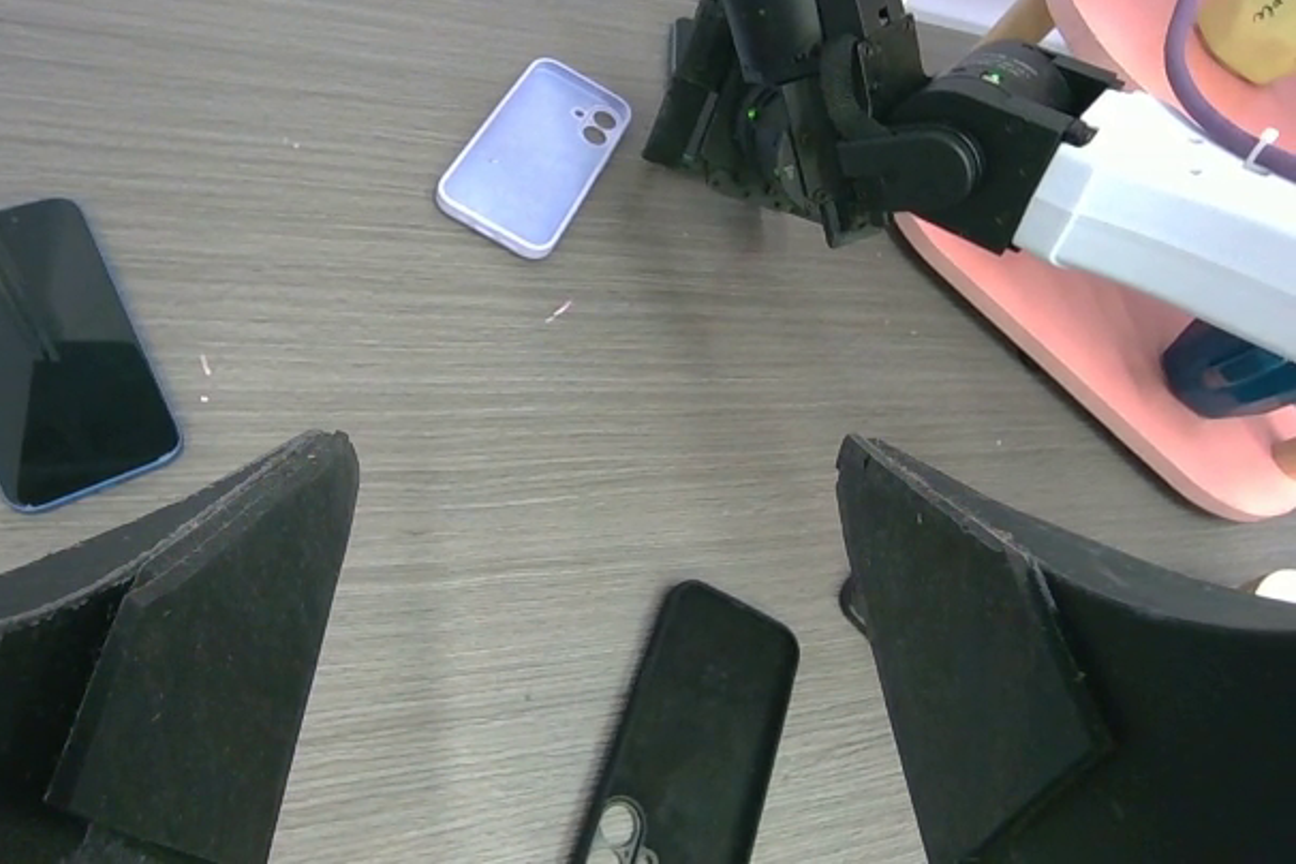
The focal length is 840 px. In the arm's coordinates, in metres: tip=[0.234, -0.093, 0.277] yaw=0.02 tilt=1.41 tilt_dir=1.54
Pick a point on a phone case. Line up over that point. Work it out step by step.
Phone case: pixel (522, 174)
Going straight down, the gripper lands at: (399, 687)
Offset right in the picture ≈ 0.038 m
Offset up in the picture ≈ 0.297 m
Picture right, in the arm's axes = (cos(yaw), sin(yaw)) = (cos(0.02), sin(0.02)) = (1.000, 0.020)
Picture up, in the arm's axes = (-sin(yaw), cos(yaw)) = (-0.020, 1.000)
Move = offset right × picture right + offset up × picture up = 0.038 × (1.000, 0.020) + 0.297 × (-0.020, 1.000) = (0.032, 0.298) m
Target = tip + move = (0.234, -0.093) + (0.032, 0.298) = (0.266, 0.205) m
Distance to move = √(0.032² + 0.298²) = 0.300 m
Already lined up (within 0.02 m)? 0.300 ≥ 0.02, so no
